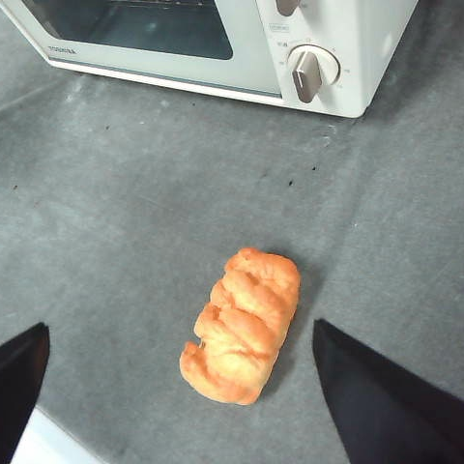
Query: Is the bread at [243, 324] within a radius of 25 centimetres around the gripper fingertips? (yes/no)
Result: Yes.
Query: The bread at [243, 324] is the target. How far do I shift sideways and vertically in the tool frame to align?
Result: It's 40 millimetres to the right and 88 millimetres down.
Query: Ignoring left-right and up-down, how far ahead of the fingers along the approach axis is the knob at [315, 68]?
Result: 205 millimetres or so.
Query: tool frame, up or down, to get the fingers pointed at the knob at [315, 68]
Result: To aim directly at the knob at [315, 68], the end effector must shift, in its own frame, up.
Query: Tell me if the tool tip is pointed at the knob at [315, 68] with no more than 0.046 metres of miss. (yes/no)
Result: No.
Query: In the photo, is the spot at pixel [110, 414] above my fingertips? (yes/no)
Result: No.
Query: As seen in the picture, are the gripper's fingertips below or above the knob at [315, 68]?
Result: The gripper's fingertips appear below the knob at [315, 68] in the picture.
